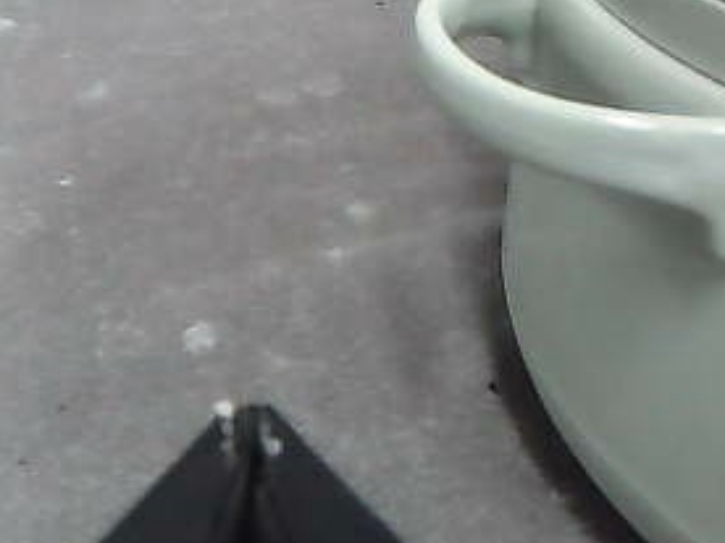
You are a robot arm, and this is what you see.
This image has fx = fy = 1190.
From the viewpoint of this photo, the spot at (621, 541) is 27.2 cm away.
Of the pair the spot at (303, 347) and the spot at (279, 528), the one farther out is the spot at (303, 347).
The spot at (637, 35) has a depth from the camera of 19.9 cm.
Straight-line distance, the spot at (637, 35) to the spot at (621, 541): 12.2 cm.
Comparing the spot at (497, 499) with the spot at (292, 198), the object at greater depth is the spot at (292, 198).
The spot at (229, 287) lies at a distance from the spot at (497, 499) of about 10.5 cm.
distance from the spot at (279, 528) to the spot at (292, 198) is roughly 28.2 cm
Seen from the camera, the spot at (229, 287) lies at a depth of 34.4 cm.
